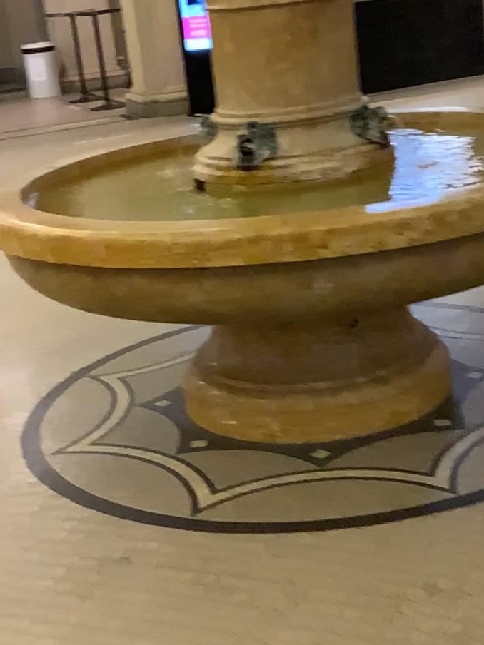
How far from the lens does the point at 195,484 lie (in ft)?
10.5

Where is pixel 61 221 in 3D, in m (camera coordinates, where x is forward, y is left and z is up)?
(3.14, 0.50, 0.28)

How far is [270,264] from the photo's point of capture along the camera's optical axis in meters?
2.68

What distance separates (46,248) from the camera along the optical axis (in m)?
2.93

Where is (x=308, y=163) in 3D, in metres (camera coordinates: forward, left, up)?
(3.32, -0.20, 0.47)

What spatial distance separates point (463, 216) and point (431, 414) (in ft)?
2.77

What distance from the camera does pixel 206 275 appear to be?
2.73m

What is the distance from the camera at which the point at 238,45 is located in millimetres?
3321

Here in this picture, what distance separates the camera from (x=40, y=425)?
375 centimetres

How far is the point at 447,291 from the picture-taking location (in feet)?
9.38

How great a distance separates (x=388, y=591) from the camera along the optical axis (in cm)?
257

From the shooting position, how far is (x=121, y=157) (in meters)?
4.22

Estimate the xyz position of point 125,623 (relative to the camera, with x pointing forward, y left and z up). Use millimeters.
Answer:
(2572, 260, -676)
